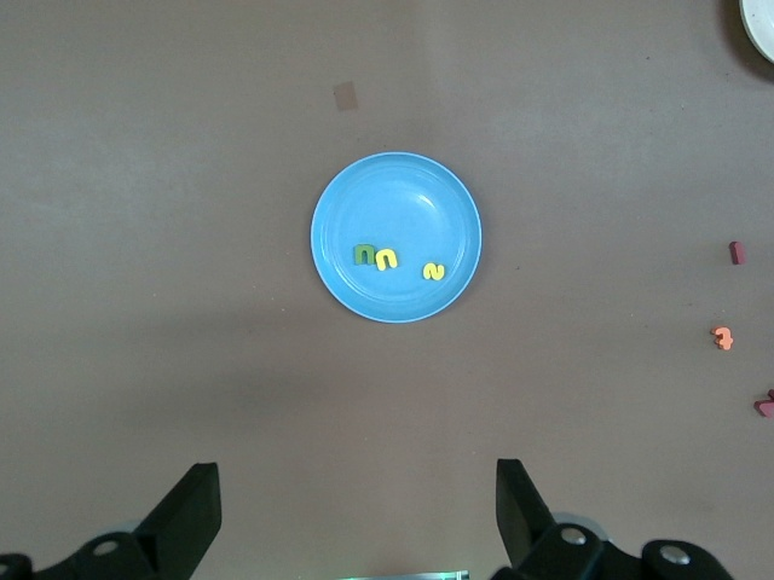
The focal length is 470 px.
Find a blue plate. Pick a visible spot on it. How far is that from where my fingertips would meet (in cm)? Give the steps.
Where the fingertips would meet: at (361, 472), depth ≈ 16.4 cm
Blue plate: at (399, 202), depth ≈ 55.4 cm
Forward = object depth - fingertip depth = 55.4 - 16.4 = 39.0 cm
Right of the fingertips ≈ 2.1 cm
Down from the fingertips ≈ -17.2 cm
Total distance = sqrt(forward^2 + right^2 + down^2) = sqrt(39.0^2 + 2.1^2 + (-17.2)^2) = 42.7 cm
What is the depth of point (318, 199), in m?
0.56
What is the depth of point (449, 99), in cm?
53.8
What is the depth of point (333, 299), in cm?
58.3
